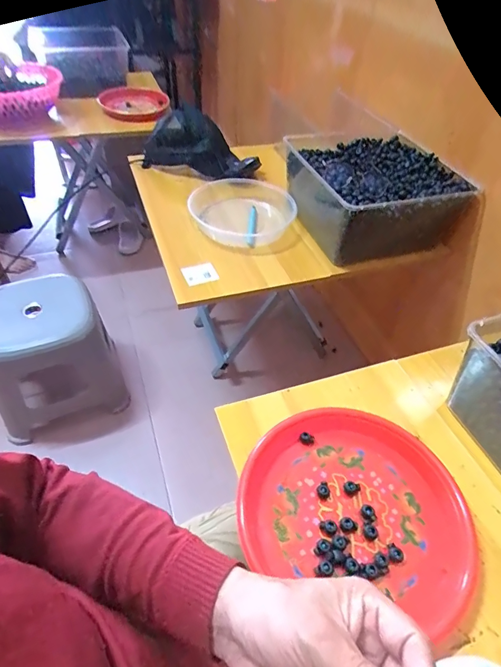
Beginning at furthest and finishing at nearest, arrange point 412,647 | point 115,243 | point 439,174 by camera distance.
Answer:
point 115,243 > point 439,174 > point 412,647

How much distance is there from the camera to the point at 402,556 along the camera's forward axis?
42.1 cm

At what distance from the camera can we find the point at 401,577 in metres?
0.425

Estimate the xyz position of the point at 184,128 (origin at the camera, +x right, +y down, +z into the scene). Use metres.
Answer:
(-0.182, -0.564, 1.099)

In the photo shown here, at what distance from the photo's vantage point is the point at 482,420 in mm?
517

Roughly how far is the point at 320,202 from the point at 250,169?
0.917 feet

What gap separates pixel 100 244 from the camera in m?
1.548

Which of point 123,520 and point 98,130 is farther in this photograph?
point 98,130

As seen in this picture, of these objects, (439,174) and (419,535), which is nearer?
(419,535)

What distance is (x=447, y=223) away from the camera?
30.64 inches

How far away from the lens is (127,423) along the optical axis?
3.531ft

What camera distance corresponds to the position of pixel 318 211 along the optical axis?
2.898 ft

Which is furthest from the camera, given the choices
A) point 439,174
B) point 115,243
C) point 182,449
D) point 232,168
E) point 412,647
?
point 115,243

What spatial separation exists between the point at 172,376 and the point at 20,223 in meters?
0.852

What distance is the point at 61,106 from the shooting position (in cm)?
125.2

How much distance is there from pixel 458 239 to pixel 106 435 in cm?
96.3

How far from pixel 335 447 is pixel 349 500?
0.217ft

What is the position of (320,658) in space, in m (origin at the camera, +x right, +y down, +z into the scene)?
(0.038, 0.177, 0.217)

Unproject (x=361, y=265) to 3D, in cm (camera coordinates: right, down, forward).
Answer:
(22.8, -13.9, 82.1)

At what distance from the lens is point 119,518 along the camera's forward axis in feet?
1.072

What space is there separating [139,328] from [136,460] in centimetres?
41.5

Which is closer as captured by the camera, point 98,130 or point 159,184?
point 159,184

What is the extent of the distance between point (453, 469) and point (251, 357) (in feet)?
2.528
